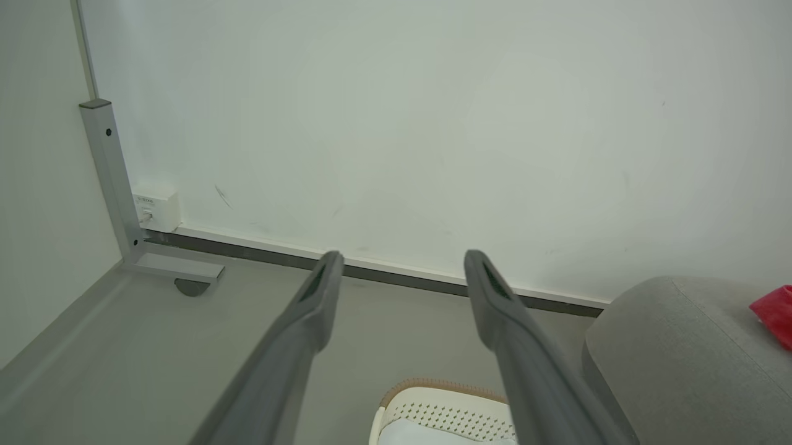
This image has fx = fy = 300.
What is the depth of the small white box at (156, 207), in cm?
70.0
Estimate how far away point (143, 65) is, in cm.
54.6
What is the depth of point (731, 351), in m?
0.42
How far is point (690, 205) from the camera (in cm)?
72.0
